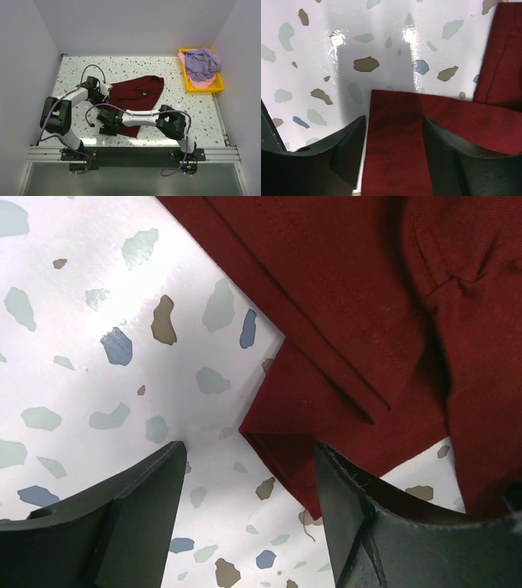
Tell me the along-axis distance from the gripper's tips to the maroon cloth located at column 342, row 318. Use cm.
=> Estimated 2.4 cm.
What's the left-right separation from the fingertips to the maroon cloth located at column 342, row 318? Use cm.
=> 3.8 cm to the right.
